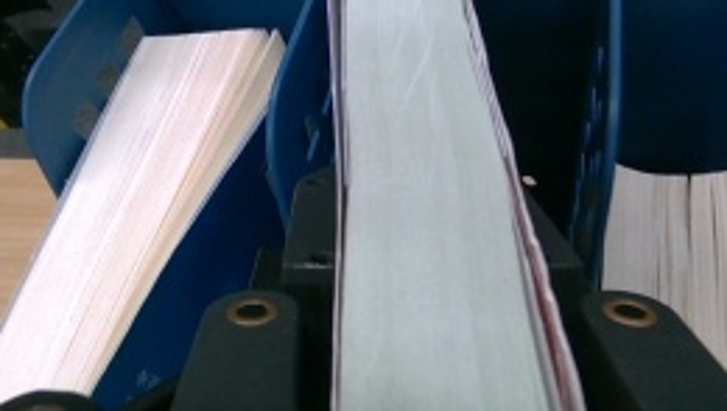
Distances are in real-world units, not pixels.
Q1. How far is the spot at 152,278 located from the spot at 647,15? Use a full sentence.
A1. The direct distance between the spot at 152,278 and the spot at 647,15 works out to 6.7 in.

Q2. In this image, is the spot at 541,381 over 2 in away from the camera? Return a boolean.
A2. true

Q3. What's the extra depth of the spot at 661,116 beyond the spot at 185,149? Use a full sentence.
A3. How much farther the spot at 661,116 is than the spot at 185,149 from the camera: 1.4 in.

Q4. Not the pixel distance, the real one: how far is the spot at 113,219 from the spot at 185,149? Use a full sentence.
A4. The spot at 113,219 and the spot at 185,149 are 1.2 in apart.

